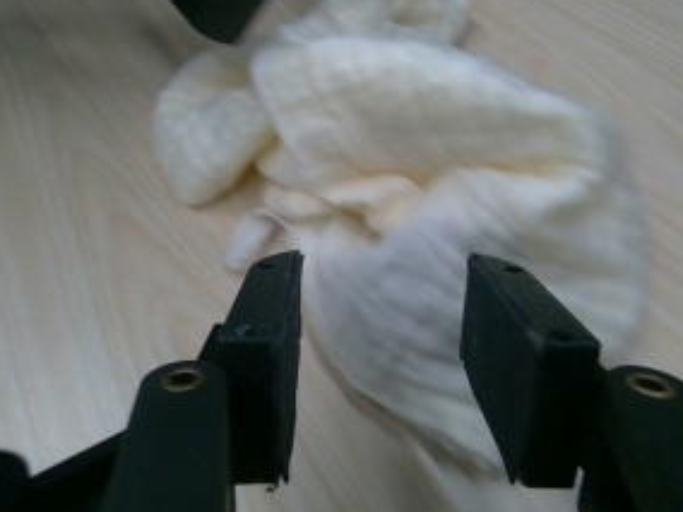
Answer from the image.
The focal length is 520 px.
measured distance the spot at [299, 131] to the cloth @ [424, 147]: 3.9 cm
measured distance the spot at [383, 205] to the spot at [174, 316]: 7.3 cm
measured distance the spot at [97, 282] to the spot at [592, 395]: 15.2 cm
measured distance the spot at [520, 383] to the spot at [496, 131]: 8.9 cm
